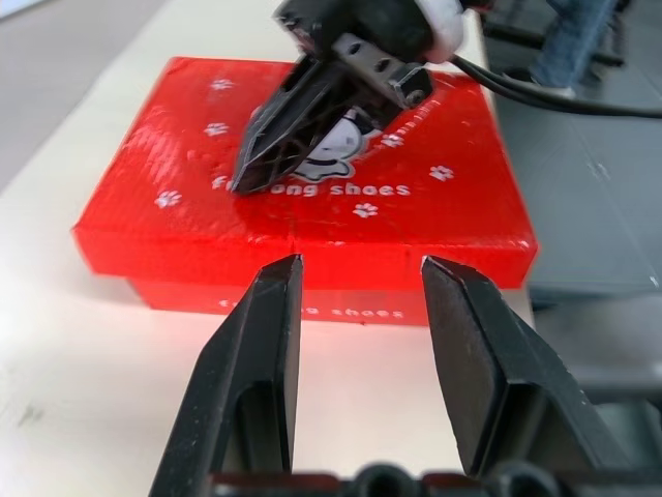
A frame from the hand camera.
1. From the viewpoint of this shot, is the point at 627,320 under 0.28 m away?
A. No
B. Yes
A
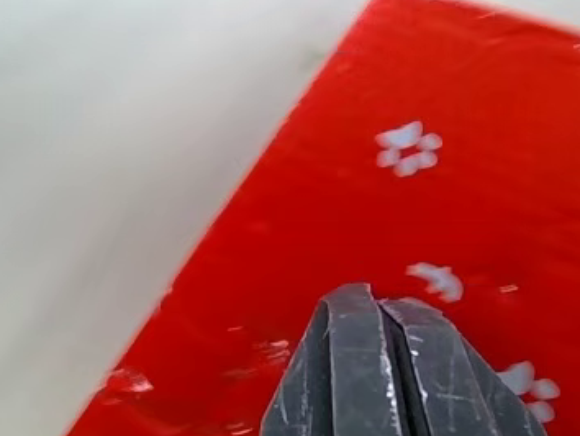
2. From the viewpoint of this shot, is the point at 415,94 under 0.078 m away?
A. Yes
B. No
B
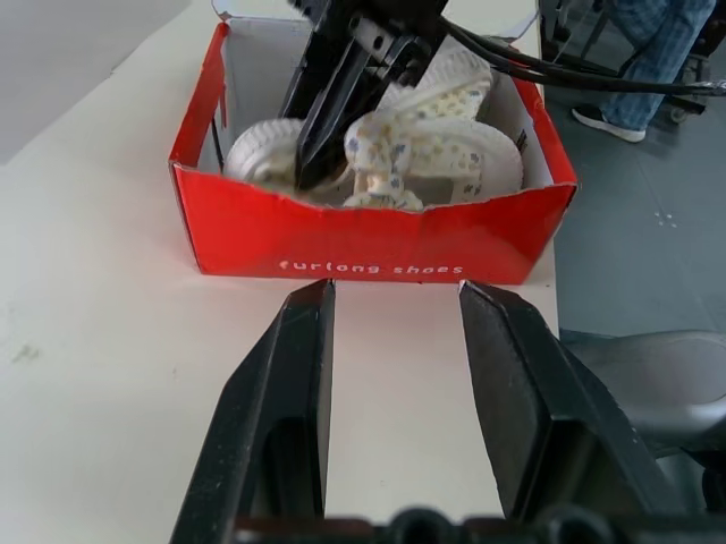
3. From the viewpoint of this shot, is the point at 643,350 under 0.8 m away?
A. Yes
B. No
A
